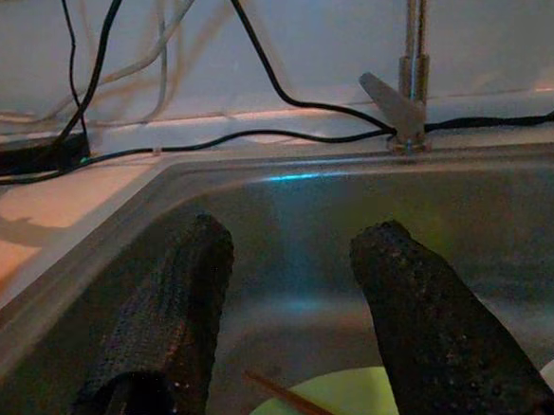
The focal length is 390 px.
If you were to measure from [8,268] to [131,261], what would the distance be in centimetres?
8.4

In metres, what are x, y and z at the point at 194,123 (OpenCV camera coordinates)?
(-0.099, -0.101, 0.453)

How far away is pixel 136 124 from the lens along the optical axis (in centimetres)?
47.1

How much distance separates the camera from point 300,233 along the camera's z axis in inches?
14.82

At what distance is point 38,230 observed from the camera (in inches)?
12.56

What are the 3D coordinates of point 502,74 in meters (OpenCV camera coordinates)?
(0.228, -0.135, 0.386)

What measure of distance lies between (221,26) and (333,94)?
0.138 meters

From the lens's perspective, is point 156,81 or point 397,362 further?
point 156,81

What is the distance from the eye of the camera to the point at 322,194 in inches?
14.29

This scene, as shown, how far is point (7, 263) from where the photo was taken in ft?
0.895

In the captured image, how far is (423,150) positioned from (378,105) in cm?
6.7

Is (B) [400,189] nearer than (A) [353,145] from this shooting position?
Yes

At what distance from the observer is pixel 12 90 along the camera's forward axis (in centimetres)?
46.9

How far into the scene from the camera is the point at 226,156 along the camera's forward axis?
41.8 centimetres

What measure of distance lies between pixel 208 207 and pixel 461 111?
281 millimetres

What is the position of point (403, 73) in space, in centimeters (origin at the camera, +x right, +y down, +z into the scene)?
(11.7, -12.4, 35.2)

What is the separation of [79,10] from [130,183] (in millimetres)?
196

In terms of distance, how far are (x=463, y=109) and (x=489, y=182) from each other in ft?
0.348

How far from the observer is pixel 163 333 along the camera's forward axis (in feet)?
0.202

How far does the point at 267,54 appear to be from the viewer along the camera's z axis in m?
0.403

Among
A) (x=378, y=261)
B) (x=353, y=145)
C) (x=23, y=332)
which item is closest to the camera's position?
(x=378, y=261)

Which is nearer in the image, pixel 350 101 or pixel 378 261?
pixel 378 261

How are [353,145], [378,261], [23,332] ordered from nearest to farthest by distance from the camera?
[378,261]
[23,332]
[353,145]
